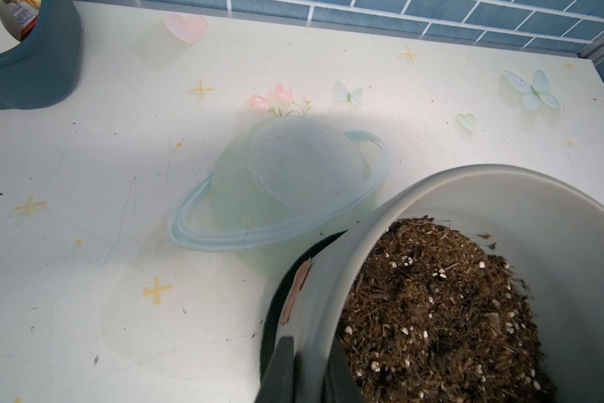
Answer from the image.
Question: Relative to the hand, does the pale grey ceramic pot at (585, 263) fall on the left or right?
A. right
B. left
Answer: A.

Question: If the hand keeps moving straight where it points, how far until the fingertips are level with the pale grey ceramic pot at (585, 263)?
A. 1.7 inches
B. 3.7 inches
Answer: A.

